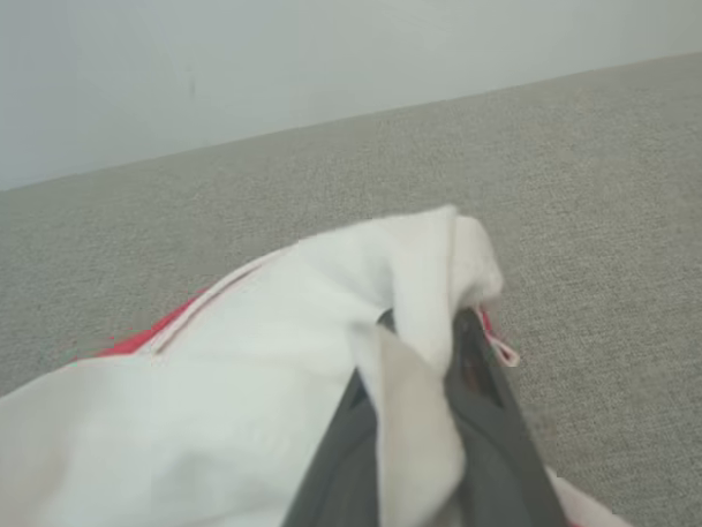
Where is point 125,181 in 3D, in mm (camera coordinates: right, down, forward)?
(-138, -50, 384)

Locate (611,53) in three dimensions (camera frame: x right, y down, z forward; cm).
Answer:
(25.3, -20.6, 53.3)

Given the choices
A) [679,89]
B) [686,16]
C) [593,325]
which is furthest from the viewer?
[686,16]

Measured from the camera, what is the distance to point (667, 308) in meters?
0.183

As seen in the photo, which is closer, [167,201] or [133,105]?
[167,201]

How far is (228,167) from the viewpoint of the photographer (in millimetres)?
365

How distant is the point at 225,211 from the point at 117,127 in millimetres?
349

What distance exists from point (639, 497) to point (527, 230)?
126mm

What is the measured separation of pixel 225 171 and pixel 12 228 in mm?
124

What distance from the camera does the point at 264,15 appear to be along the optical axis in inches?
21.24

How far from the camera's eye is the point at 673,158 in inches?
10.16

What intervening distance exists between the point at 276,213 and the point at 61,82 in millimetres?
391

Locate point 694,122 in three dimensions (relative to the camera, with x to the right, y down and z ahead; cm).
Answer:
(18.4, -7.7, 28.4)

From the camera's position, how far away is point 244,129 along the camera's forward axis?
597 millimetres

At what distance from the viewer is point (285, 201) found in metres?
0.305

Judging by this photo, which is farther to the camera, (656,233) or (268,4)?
(268,4)

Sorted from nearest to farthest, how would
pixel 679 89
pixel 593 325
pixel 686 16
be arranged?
pixel 593 325 < pixel 679 89 < pixel 686 16

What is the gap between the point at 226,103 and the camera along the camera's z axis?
1.917 feet

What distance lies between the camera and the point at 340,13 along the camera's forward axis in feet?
1.750

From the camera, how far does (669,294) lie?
18.8cm

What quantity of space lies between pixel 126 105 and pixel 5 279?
330mm

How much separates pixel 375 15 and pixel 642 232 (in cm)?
39.1

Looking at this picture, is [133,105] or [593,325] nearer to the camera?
[593,325]
